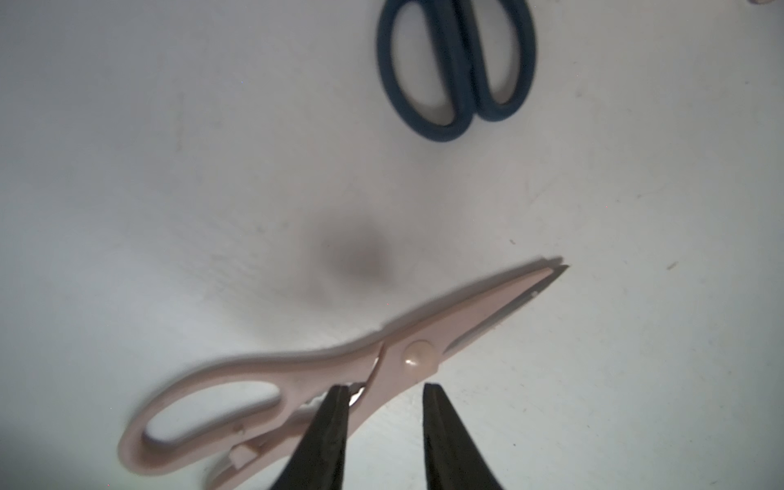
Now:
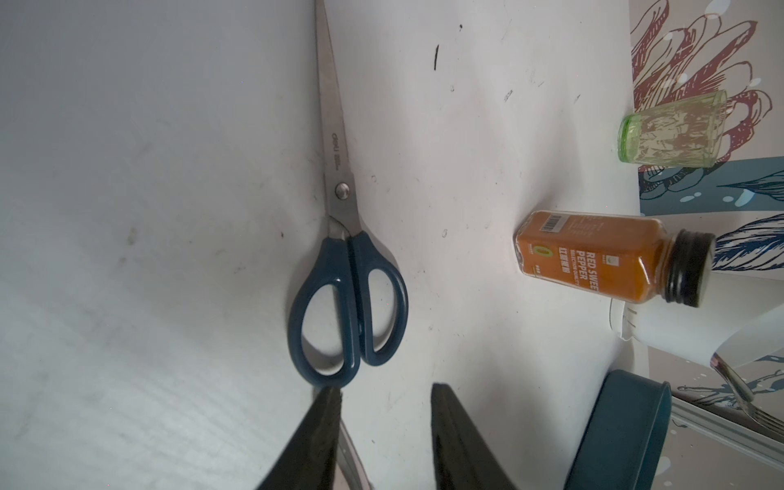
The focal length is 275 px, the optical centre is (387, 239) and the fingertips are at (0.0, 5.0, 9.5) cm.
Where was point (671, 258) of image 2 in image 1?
out of view
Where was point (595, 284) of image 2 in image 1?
out of view
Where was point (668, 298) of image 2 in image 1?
out of view
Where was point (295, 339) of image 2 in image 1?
[388, 73]
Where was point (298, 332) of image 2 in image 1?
[389, 64]
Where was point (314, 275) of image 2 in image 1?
out of view
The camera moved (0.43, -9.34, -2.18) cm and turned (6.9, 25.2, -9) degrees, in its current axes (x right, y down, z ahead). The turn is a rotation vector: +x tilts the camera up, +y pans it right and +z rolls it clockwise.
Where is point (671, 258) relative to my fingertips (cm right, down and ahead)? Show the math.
In image 1: out of view, so can't triangulate
Depth ~ 15.9 cm
Right of the camera = (x - centre x) * depth / focal length = (671 - 387) * 15.9 / 275 = 16.4 cm
Down from the camera = (y - centre y) * depth / focal length = (258 - 239) * 15.9 / 275 = 1.1 cm
Offset = (right, down, depth) - fingertips = (16.4, 1.1, 15.9) - (0.0, 5.0, 9.5) = (16.4, -3.9, 6.4) cm
If I closed now, would that point be between the fingertips? no
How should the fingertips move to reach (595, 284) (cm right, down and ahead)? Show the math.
In image 1: out of view, so can't triangulate
Depth ~ 19.5 cm
Right of the camera ~ 14.8 cm
Down from the camera ~ 3.0 cm
Offset = (right, down, depth) - fingertips = (14.8, 3.0, 19.5) - (0.0, 5.0, 9.5) = (14.8, -2.0, 10.0) cm
If I closed now, would that point be between the fingertips? no
